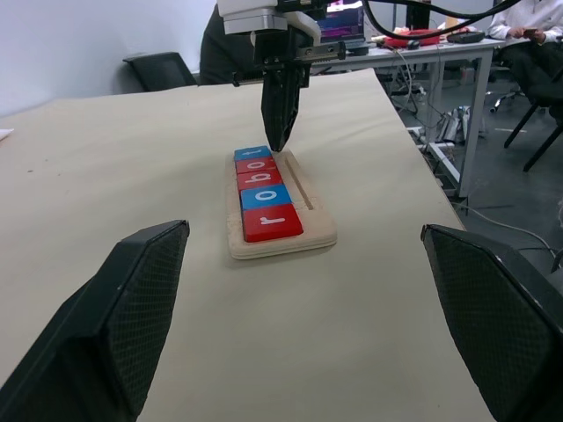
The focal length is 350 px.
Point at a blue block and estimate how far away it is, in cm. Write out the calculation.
Position in the image: (273, 195)
Endpoints: (241, 200), (288, 193)
Span in pixels = √((288 - 241)² + (200 - 193)²) = 48 px
True span ≈ 3.1 cm
Distance from the camera = focal length × true span / span in pixels = 350 × 3.1 / 48 = 22.6 cm
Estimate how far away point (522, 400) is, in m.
0.06
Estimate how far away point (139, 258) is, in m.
0.07
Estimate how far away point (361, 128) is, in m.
0.36
